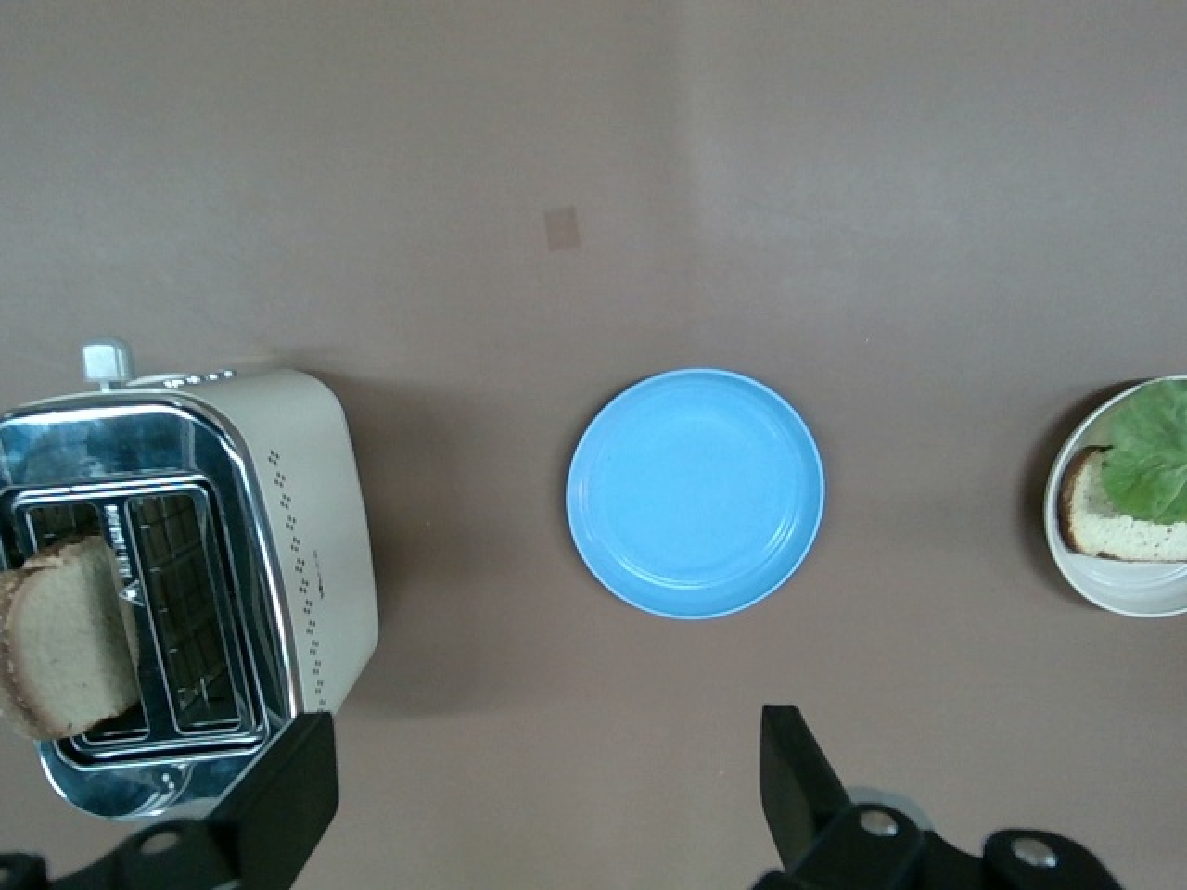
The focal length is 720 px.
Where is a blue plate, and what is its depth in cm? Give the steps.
Pixel: (694, 492)
Edge pixels: (568, 494), (824, 494)
Apparent size = 824 - 568 = 256 px
Actual size ≈ 19.8 cm
Distance from the camera = focal length * actual size / apparent size = 720 * 19.8 / 256 = 55.7 cm
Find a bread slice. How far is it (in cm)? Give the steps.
Pixel: (67, 662)
Edge pixels: (44, 553), (76, 732)
Apparent size = sqrt((76 - 44)^2 + (732 - 553)^2) = 182 px
Actual size ≈ 9.7 cm
Distance from the camera = focal length * actual size / apparent size = 720 * 9.7 / 182 = 38.4 cm
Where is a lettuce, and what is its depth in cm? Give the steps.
Pixel: (1143, 473)
Edge pixels: (1144, 386), (1144, 518)
Apparent size = 518 - 386 = 132 px
Actual size ≈ 10.2 cm
Distance from the camera = focal length * actual size / apparent size = 720 * 10.2 / 132 = 55.6 cm
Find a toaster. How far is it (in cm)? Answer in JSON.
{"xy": [216, 481], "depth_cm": 37.8}
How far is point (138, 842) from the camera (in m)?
0.102
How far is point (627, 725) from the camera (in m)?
0.612
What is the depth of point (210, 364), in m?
0.543
